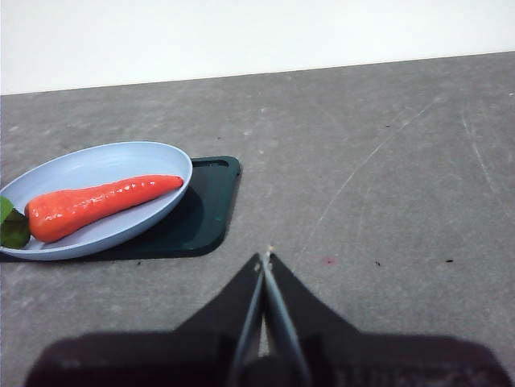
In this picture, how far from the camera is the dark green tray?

33.6 cm

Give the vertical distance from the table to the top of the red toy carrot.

4.9 cm

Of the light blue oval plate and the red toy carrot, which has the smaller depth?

The red toy carrot

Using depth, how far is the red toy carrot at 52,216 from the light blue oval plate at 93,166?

13.3 cm

